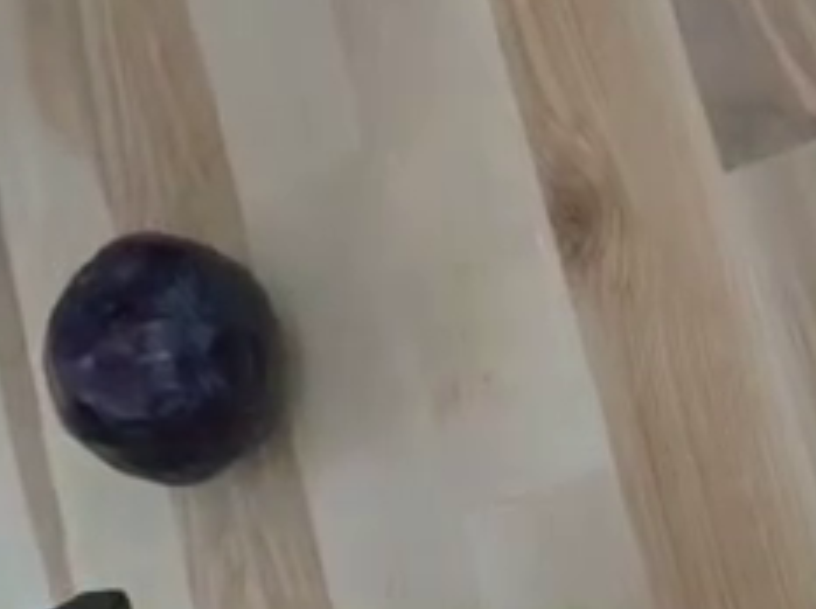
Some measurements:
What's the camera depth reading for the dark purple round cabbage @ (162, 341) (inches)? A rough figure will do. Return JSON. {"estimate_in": 11}
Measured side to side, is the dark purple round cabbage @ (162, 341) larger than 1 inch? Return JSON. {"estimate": true}
